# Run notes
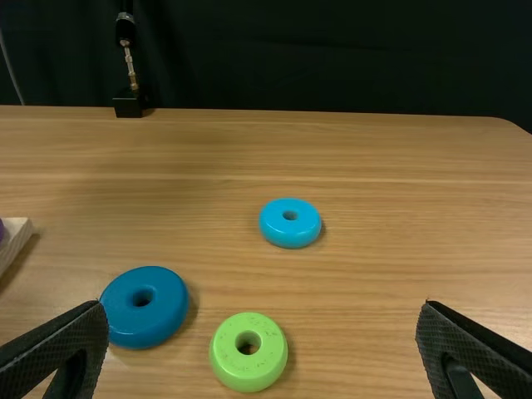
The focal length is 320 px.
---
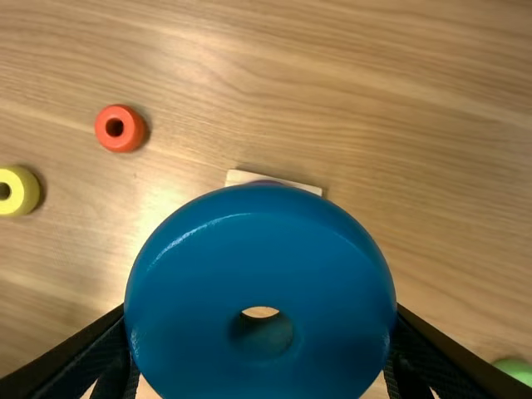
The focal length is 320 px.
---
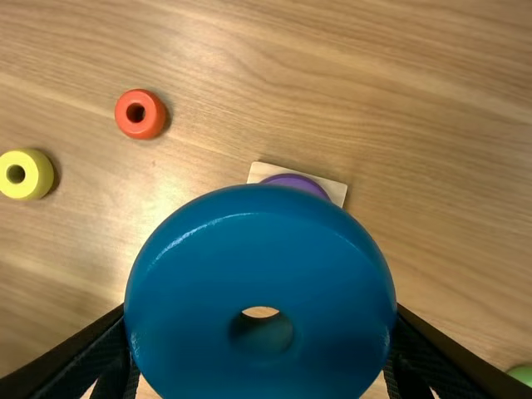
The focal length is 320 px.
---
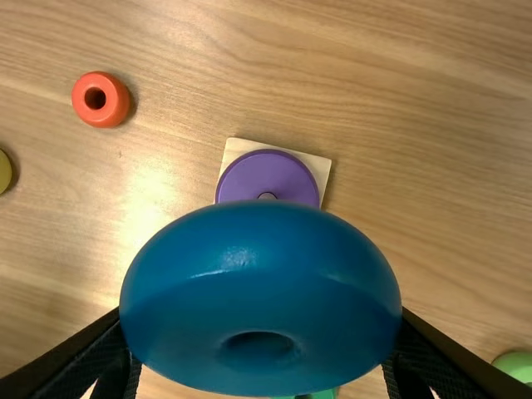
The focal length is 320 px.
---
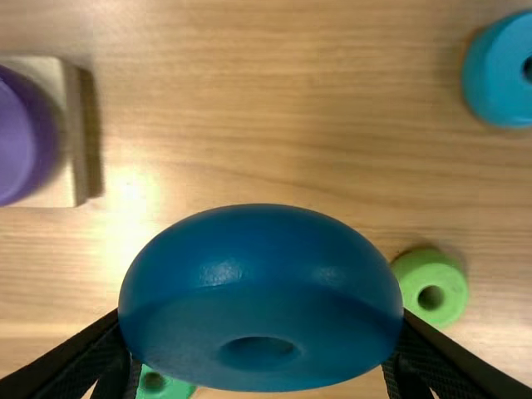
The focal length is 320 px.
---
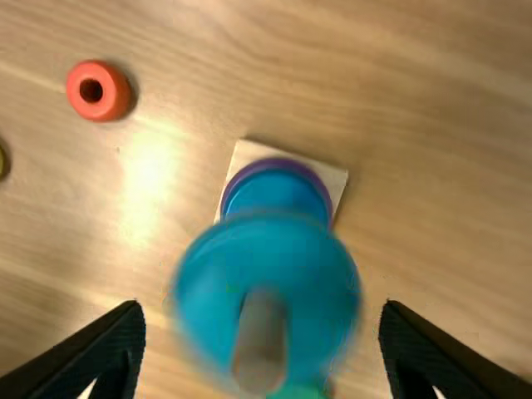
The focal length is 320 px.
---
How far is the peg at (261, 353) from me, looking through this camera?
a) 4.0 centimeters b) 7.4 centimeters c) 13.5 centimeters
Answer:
b
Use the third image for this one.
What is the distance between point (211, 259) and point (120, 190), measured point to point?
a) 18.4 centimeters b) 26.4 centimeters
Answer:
b
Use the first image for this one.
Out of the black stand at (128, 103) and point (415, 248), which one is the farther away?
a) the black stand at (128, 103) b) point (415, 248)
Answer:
a
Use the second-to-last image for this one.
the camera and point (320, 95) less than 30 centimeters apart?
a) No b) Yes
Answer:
b
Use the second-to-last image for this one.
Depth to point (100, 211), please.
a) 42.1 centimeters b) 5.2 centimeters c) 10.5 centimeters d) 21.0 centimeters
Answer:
d
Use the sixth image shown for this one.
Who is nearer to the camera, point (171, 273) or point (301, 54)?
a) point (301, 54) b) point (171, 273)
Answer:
a
